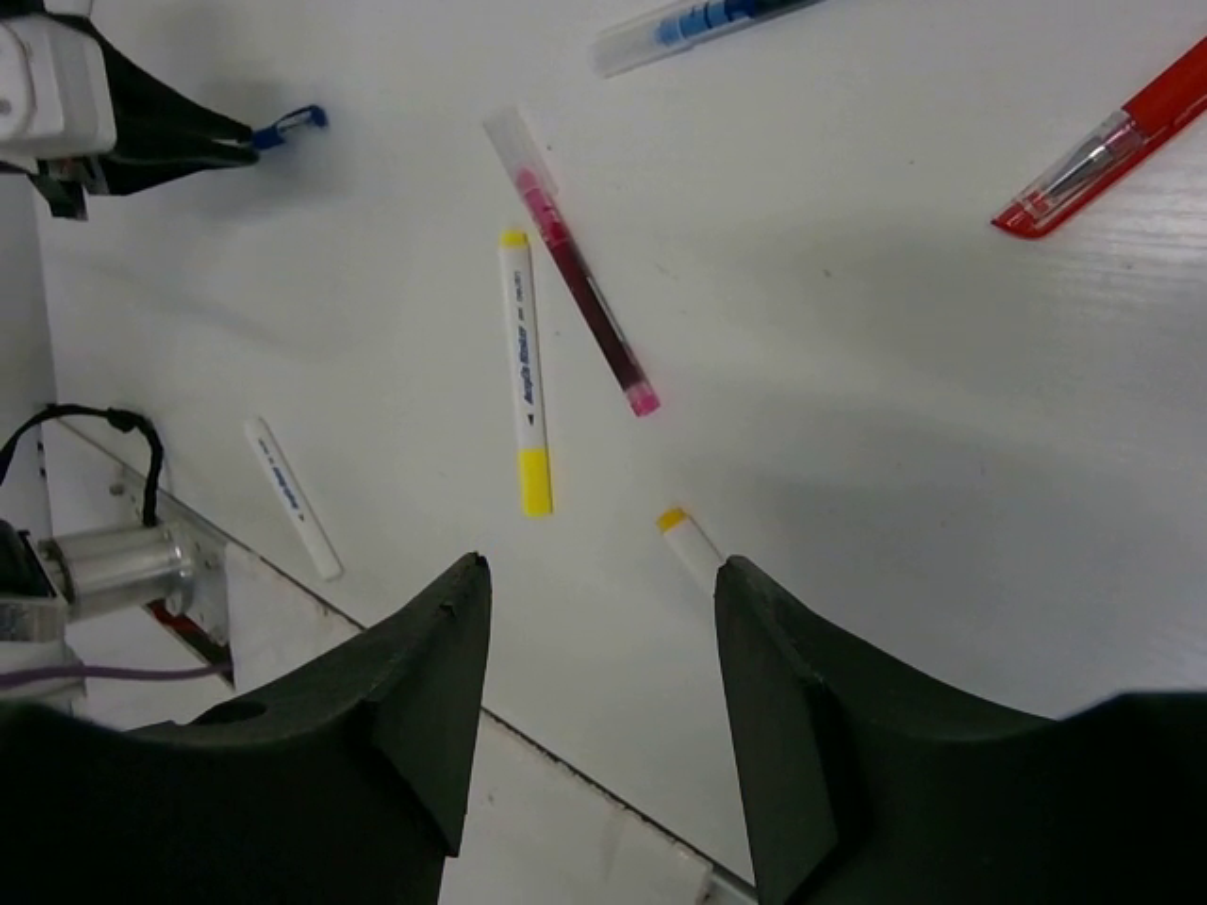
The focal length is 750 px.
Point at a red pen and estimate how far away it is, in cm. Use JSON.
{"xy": [1172, 102], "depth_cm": 17.4}
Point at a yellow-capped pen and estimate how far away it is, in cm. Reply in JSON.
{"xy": [513, 246], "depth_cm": 30.9}
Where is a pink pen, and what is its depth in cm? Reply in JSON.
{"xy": [504, 127], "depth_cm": 31.0}
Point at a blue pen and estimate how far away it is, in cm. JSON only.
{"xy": [681, 27], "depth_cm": 24.7}
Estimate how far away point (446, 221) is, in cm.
34.2
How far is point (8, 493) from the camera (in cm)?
80.5
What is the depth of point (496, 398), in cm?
33.9
